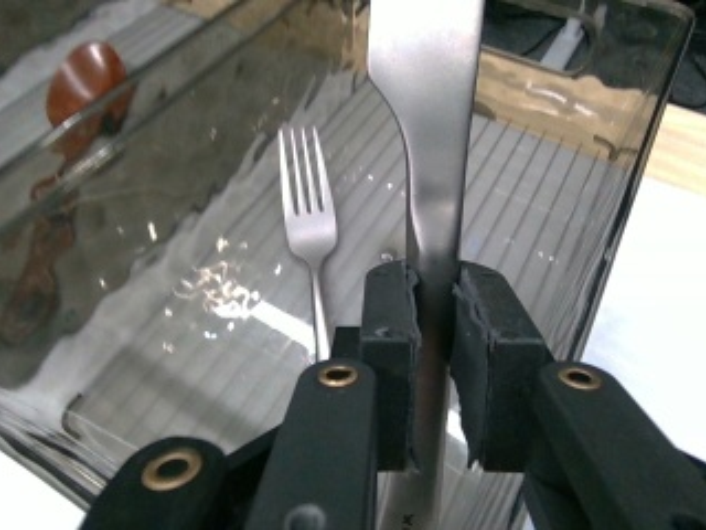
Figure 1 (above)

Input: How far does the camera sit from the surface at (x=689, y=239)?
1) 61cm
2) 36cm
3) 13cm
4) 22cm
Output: 4) 22cm
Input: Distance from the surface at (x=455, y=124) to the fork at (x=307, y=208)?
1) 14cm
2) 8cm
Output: 1) 14cm
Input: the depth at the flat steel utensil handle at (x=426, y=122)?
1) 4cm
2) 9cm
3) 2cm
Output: 2) 9cm
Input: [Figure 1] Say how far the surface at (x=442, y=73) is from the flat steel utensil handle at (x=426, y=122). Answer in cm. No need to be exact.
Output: 1cm
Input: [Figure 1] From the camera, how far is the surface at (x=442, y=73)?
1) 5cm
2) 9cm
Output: 2) 9cm
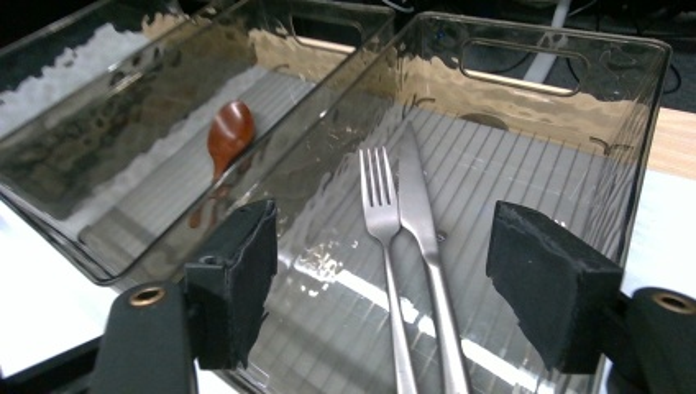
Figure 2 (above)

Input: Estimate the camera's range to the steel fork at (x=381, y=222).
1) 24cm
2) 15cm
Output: 1) 24cm
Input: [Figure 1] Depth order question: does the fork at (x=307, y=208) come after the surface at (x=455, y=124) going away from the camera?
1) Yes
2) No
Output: 1) Yes
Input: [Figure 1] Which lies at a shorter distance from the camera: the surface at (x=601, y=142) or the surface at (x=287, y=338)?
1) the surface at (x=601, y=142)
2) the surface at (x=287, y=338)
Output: 2) the surface at (x=287, y=338)
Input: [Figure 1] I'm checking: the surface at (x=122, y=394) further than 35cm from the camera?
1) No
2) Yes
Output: 1) No
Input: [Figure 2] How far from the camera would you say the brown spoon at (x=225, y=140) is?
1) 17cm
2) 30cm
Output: 2) 30cm
